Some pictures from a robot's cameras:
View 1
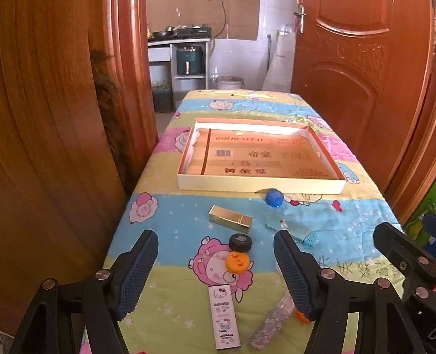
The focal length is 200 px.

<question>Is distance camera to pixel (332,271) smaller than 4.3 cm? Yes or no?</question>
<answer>no</answer>
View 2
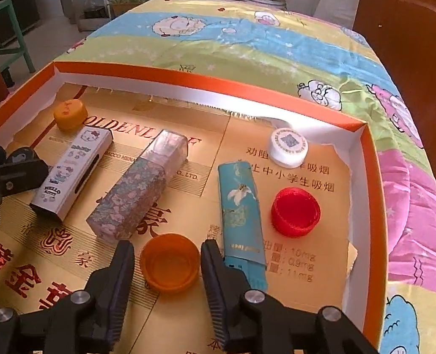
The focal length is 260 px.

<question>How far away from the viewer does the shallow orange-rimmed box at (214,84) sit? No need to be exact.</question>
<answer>20 cm</answer>
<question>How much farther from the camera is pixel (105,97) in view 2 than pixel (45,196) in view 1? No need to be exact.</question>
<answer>7 cm</answer>
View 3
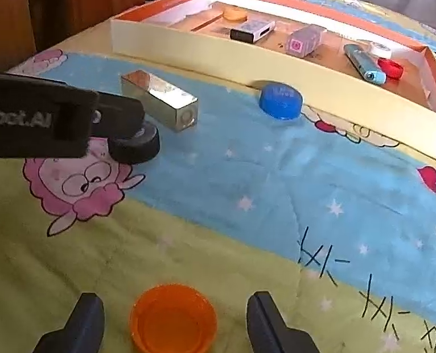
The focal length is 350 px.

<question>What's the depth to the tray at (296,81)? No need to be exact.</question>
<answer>25 cm</answer>
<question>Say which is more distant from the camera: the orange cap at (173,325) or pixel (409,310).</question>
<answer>pixel (409,310)</answer>
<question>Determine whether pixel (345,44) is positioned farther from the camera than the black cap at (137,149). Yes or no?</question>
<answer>yes</answer>
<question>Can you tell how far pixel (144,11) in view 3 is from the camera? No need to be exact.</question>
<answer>32 cm</answer>
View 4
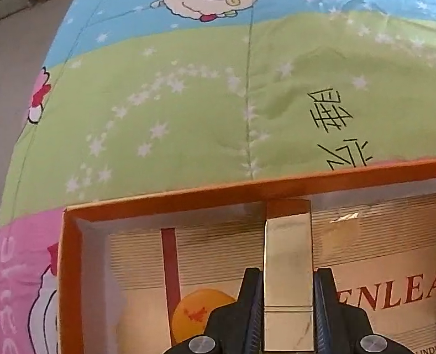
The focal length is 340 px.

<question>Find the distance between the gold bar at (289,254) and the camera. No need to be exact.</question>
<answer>12 cm</answer>
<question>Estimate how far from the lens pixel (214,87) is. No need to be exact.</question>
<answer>20 cm</answer>
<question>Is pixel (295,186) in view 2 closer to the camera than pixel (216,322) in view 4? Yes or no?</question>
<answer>no</answer>
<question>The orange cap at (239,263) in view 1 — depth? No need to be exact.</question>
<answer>23 cm</answer>
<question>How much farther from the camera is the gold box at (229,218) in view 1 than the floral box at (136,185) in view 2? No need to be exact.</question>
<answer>14 cm</answer>
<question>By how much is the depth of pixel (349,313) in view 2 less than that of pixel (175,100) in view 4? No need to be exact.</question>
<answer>8 cm</answer>
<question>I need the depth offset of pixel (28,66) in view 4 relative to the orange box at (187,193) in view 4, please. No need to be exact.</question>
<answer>101 cm</answer>
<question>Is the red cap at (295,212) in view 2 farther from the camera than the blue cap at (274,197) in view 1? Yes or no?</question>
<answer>no</answer>
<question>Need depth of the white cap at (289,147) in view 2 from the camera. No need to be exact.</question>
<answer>18 cm</answer>
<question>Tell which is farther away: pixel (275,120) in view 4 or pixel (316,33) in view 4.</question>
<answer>pixel (316,33) in view 4</answer>
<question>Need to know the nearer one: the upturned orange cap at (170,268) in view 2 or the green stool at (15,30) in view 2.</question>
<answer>the upturned orange cap</answer>
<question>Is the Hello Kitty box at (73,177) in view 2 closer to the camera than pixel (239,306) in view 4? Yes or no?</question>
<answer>no</answer>
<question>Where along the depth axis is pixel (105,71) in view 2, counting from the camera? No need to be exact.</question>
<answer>21 cm</answer>
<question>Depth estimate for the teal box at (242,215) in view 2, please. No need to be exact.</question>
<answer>14 cm</answer>
